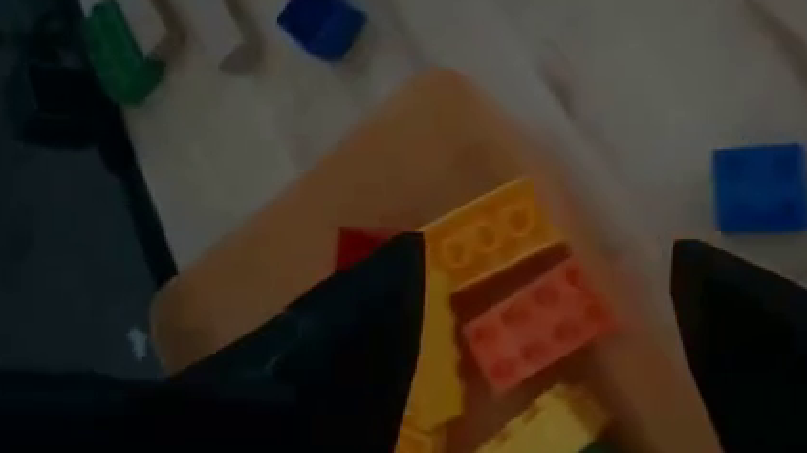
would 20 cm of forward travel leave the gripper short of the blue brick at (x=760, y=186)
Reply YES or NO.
NO
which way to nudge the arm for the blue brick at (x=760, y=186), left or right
right
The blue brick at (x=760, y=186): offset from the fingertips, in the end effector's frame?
8.6 cm to the right / 3.7 cm down / 11.4 cm forward
